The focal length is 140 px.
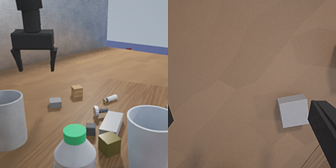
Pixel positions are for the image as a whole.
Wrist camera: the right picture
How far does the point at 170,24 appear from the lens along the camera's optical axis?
0.524ft

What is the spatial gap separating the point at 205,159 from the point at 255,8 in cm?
21.8

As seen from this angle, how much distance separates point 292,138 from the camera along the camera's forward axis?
20.1 cm

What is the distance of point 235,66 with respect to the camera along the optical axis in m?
0.17

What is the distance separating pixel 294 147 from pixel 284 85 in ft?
0.32

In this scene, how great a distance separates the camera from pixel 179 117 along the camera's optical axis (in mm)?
197

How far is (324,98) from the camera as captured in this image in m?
0.18

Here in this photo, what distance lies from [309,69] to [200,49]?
13.0 centimetres

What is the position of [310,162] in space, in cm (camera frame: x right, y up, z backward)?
(8.8, -11.8, -21.2)

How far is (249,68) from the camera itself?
172 mm

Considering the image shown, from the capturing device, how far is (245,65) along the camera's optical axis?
170 mm

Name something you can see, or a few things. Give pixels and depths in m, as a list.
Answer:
- block (293,110): 0.167 m

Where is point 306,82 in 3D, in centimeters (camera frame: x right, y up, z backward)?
(6.8, 0.2, -17.4)

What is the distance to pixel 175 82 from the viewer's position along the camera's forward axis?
0.18 m

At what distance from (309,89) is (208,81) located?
0.415 feet
